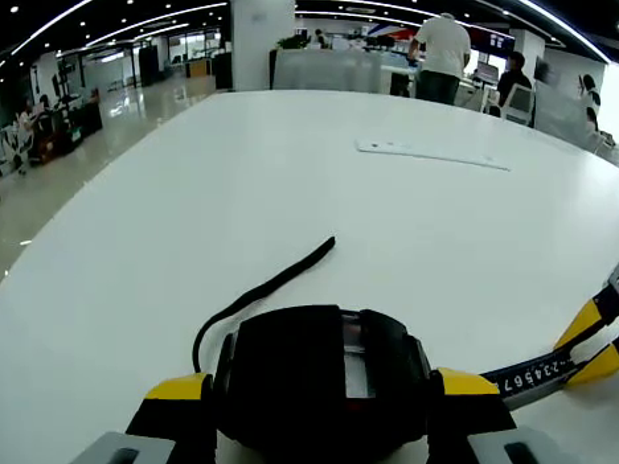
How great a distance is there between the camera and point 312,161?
38.3cm

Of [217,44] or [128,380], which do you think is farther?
[217,44]

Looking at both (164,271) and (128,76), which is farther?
(128,76)

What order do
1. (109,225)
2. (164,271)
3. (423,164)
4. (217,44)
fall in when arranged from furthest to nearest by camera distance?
1. (217,44)
2. (423,164)
3. (109,225)
4. (164,271)

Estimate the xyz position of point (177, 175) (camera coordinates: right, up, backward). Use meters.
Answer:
(-0.184, 0.078, -0.354)

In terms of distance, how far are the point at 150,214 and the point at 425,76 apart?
3108 millimetres

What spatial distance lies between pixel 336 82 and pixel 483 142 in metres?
0.727

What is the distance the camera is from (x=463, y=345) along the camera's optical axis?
15.9cm

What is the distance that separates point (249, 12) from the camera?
405.9 cm

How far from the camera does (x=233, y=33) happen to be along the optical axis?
4.198m

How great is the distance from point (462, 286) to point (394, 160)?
248 mm

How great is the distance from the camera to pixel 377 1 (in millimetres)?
4760

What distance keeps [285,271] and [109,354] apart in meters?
0.151

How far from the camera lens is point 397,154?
41.9 cm

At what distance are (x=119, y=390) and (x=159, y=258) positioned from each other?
0.125 metres

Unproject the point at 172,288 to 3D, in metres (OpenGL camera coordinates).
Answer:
(-0.109, -0.044, -0.200)

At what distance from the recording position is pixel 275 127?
51.0 cm

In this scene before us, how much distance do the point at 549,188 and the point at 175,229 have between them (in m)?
0.591

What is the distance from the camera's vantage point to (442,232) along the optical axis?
25.9 cm

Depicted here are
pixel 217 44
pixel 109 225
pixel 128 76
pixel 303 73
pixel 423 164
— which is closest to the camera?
pixel 109 225

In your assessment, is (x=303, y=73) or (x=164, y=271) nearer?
(x=164, y=271)

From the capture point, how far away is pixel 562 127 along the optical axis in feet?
3.143

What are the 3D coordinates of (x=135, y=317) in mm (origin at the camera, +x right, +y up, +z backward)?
(-133, -63, -175)
